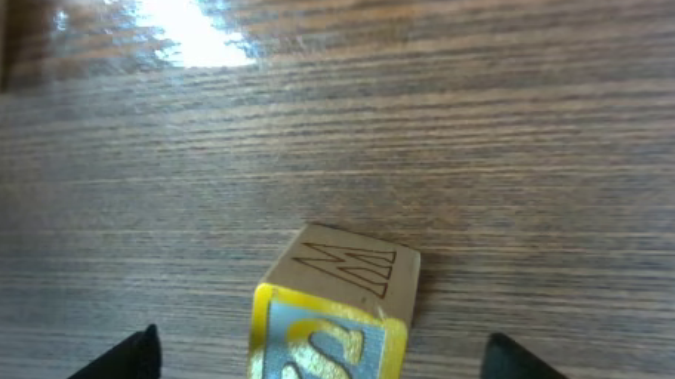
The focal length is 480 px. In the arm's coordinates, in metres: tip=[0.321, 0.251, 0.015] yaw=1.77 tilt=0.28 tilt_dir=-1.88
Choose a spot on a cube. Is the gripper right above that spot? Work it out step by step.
Cube: pixel (333, 298)
Going straight down, the gripper lands at: (320, 357)
Error right in the image ≈ 0.003 m
Error up in the image ≈ 0.015 m
Image right, in the arm's axes = (cos(yaw), sin(yaw)) = (cos(1.77), sin(1.77)) = (-0.198, 0.980)
Image up, in the arm's axes = (-sin(yaw), cos(yaw)) = (-0.980, -0.198)
Move = error right × image right + error up × image up = 0.003 × (-0.198, 0.980) + 0.015 × (-0.980, -0.198) = (-0.015, 0.000) m
Goal = tip + move = (0.321, 0.251) + (-0.015, 0.000) = (0.306, 0.251) m
Length of the move = √((-0.015)² + 0.000²) = 0.015 m
Lined up (within 0.02 m)? 0.015 < 0.02, so yes
